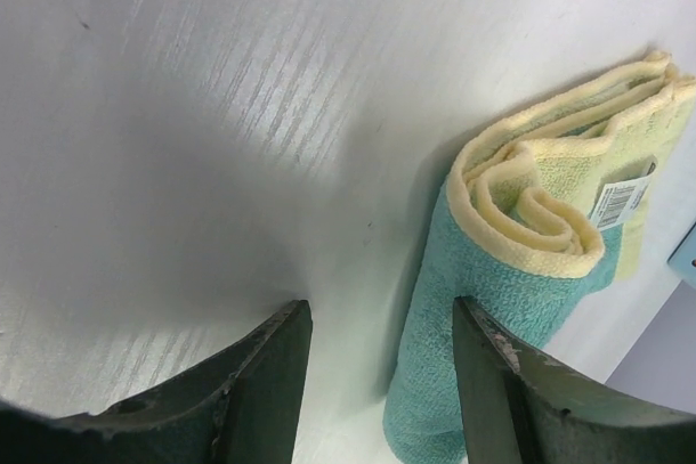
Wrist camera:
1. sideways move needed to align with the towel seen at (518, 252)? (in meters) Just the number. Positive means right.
+0.038
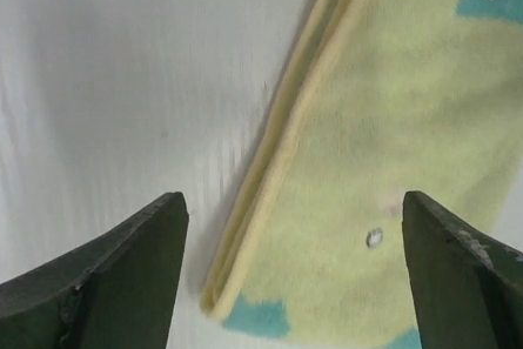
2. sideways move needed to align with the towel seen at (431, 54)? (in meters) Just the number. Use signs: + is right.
+0.062
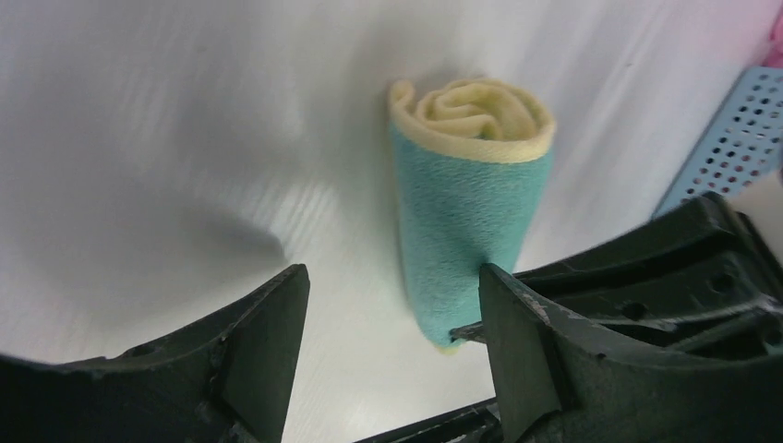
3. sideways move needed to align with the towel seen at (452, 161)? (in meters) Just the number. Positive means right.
+0.020
